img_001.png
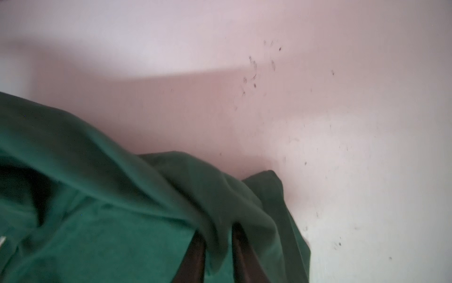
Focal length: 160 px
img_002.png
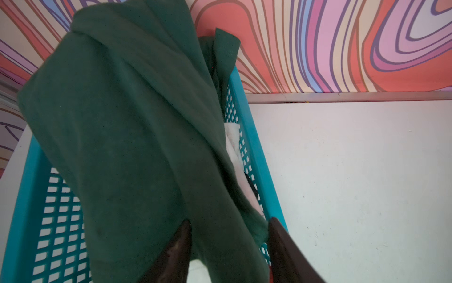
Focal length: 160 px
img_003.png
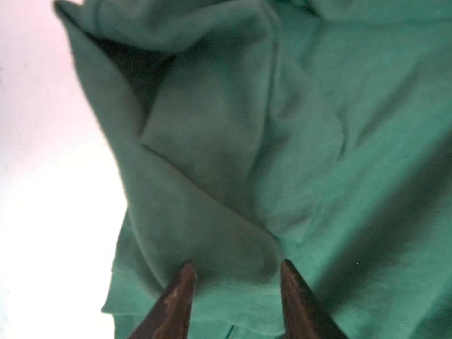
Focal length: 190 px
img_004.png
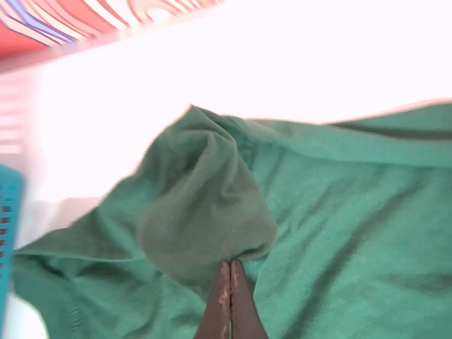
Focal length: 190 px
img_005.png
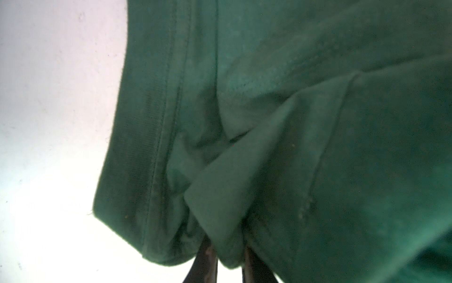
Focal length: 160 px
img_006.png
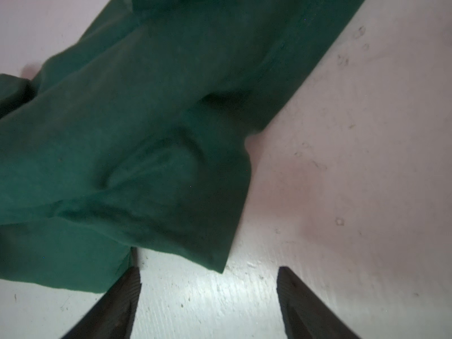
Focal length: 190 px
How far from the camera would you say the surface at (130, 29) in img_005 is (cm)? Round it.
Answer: approximately 9cm
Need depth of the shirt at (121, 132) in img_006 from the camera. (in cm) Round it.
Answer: approximately 10cm
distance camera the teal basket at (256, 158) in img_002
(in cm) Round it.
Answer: approximately 18cm
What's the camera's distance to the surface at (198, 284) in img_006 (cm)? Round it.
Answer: approximately 14cm
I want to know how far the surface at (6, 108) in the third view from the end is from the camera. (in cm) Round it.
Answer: approximately 24cm
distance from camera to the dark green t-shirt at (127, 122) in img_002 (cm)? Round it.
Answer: approximately 11cm
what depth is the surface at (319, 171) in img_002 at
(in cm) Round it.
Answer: approximately 27cm
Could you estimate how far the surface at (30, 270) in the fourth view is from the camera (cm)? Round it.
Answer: approximately 18cm
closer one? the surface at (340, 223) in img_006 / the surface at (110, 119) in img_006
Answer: the surface at (110, 119) in img_006
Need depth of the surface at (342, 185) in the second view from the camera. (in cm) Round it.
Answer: approximately 26cm
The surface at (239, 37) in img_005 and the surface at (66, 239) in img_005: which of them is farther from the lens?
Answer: the surface at (66, 239) in img_005
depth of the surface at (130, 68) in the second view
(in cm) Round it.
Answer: approximately 11cm
